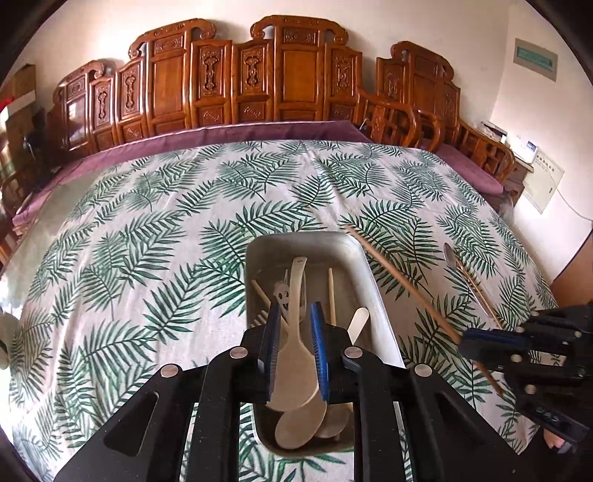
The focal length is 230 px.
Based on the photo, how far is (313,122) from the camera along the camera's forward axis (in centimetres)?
103.6

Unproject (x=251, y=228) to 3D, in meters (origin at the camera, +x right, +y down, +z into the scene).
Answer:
(-0.065, -0.034, 0.323)

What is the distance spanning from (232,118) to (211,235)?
995 mm

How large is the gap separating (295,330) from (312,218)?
0.192 m

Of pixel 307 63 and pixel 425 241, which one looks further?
pixel 307 63

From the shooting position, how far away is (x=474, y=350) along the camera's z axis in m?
0.113

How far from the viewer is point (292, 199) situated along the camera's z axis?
377mm

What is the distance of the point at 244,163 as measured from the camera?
1.519ft

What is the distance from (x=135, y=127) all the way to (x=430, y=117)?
145.9 cm

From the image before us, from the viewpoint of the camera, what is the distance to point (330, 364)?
0.257 feet

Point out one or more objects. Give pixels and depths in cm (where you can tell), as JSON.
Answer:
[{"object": "grey metal tray", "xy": [308, 238], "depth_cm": 25.0}, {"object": "carved wooden bench", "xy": [282, 74], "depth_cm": 91.3}, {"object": "light wooden chopstick", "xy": [481, 296], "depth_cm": 26.1}, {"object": "metal spoon", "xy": [450, 254], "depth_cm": 30.3}, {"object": "dark brown chopstick", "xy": [400, 278]}]

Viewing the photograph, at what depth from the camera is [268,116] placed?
1.041 metres

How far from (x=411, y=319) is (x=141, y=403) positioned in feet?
0.886

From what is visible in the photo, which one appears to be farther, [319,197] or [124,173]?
[124,173]

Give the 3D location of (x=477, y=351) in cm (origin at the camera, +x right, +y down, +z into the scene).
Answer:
(12.7, 6.9, 11.0)

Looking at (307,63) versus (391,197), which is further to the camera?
(307,63)

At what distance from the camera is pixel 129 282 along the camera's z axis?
0.244 m

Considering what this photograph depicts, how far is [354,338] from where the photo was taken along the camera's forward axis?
20.3 cm
